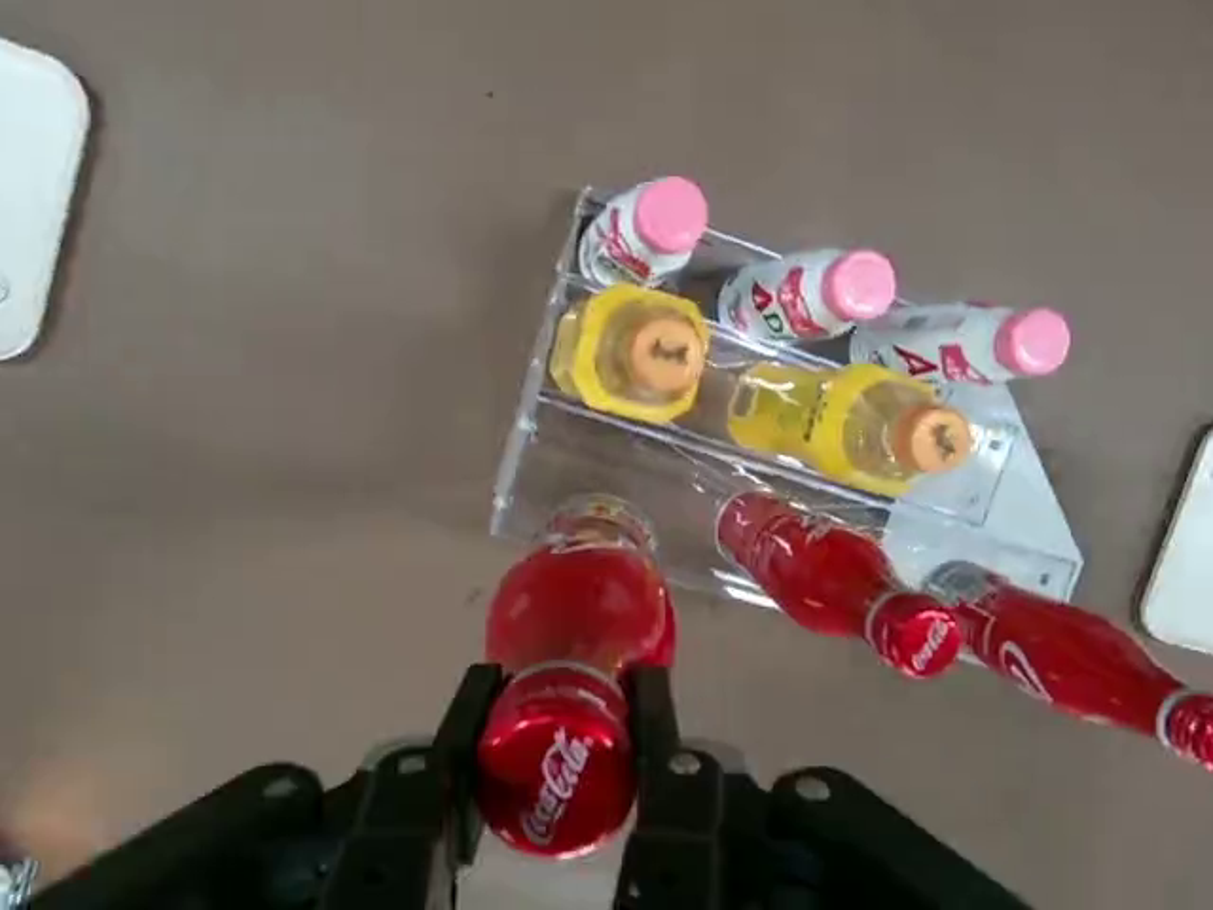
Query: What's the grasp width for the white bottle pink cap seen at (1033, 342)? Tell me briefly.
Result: Best guess: 4.1 cm.
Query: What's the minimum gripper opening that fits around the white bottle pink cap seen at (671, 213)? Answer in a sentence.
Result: My estimate is 3.9 cm.
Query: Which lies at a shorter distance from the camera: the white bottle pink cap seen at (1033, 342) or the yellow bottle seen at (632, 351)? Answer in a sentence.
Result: It looks like the yellow bottle is nearer.
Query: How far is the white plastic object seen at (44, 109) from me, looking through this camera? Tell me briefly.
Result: Close to 51.8 cm.
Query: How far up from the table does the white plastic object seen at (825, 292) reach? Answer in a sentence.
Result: It stands 19.9 cm high.
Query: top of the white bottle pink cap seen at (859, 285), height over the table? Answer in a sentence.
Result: Its top is 19.9 cm up.
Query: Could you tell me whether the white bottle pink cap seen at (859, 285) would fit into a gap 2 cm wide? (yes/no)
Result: no
